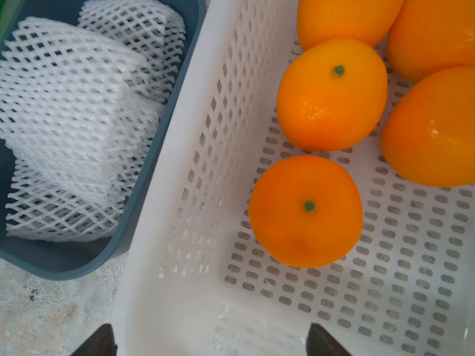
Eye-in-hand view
Distance of the white basket at (431, 302) from the gripper fingertips? In meters, please. -> about 0.197 m
alignment move for the bare orange at (305, 204)? In meters, please. -> 0.059 m right; 0.023 m up
Measured only along the gripper's pointing direction, how far away from the fingertips is the bare orange at (305, 204)? In meters, please. -> about 0.065 m
